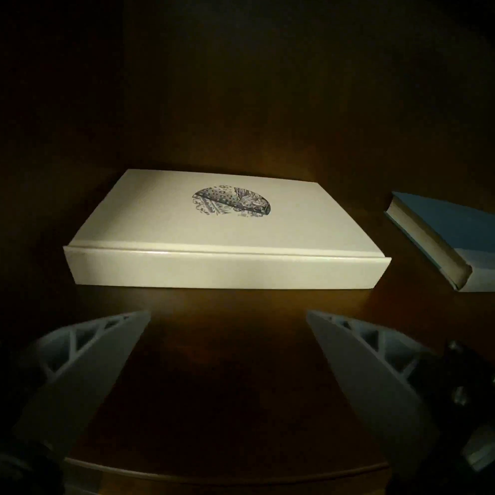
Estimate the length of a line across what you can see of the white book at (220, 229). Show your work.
Physical size ≈ 23.4 cm
Opposite edges: (82, 225), (367, 235)
Size in the image = √((367 - 82)² + (235 - 225)²) = 285 px
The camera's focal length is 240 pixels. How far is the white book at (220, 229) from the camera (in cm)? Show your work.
Depth = focal length · physical size / size in the image = 240 · 23.4 / 285 = 19.7 cm
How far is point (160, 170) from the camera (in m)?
0.279
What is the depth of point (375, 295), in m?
0.190
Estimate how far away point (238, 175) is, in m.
0.300
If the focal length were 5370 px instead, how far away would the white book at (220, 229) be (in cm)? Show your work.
Depth = focal length · physical size / size in the image = 5370 · 23.4 / 285 = 440.9 cm
